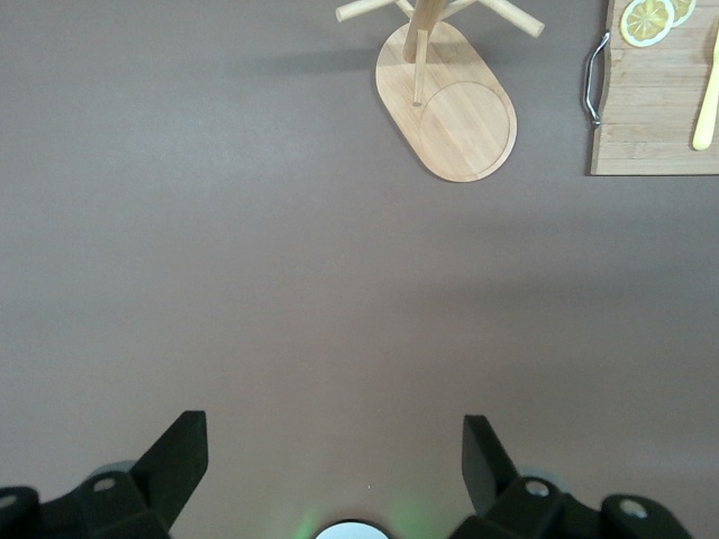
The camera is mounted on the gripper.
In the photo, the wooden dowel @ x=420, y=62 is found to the right of the gripper.
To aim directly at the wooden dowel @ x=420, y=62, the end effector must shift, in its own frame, up.
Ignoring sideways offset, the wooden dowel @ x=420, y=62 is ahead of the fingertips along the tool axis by 27.8 centimeters.
